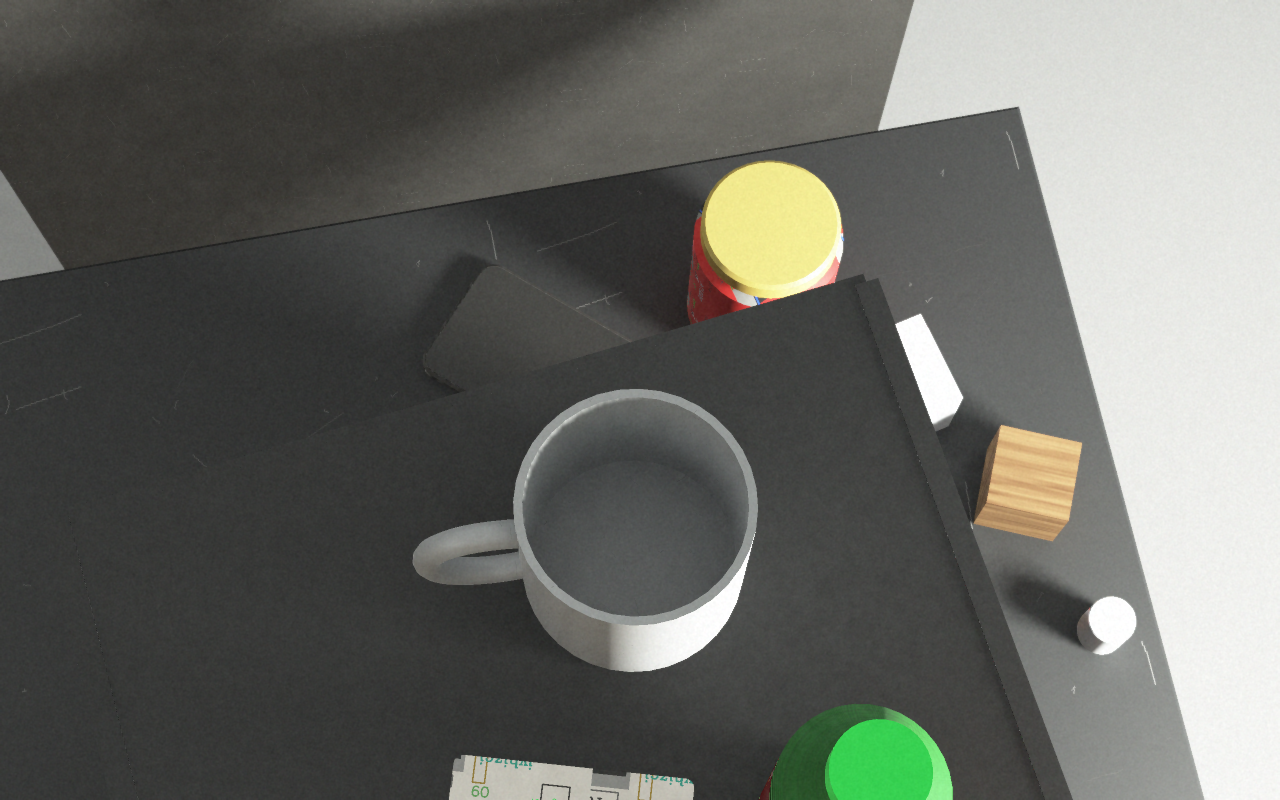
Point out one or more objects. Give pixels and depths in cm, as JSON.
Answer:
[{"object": "jar", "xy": [762, 239], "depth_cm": 106.9}, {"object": "block", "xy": [1027, 483], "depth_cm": 111.4}]

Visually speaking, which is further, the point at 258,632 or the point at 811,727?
the point at 258,632

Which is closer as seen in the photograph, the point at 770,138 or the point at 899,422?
the point at 899,422

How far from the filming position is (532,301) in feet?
3.860

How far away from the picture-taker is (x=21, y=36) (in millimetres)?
1301

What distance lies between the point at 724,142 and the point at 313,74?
0.356m

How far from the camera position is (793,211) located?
42.29 inches

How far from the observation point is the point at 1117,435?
6.872 ft

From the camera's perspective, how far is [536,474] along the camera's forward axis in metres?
0.754

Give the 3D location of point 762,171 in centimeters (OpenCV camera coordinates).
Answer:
(6.0, -11.2, 108.0)

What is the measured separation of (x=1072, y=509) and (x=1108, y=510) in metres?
0.019

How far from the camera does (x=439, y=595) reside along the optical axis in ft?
2.630

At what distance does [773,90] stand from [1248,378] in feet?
2.484

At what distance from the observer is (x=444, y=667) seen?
793 mm

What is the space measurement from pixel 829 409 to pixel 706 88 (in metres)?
0.757

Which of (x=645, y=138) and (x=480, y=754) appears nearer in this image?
(x=480, y=754)

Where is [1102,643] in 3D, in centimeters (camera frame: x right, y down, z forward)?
(23.3, 12.3, 110.8)

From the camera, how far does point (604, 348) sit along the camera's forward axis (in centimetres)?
116.9
